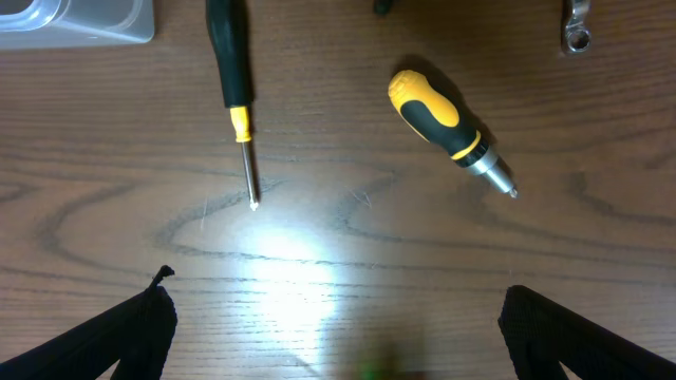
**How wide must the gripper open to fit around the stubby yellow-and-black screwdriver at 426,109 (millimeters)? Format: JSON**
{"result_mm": 25}

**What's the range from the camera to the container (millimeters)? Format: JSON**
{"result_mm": 144}

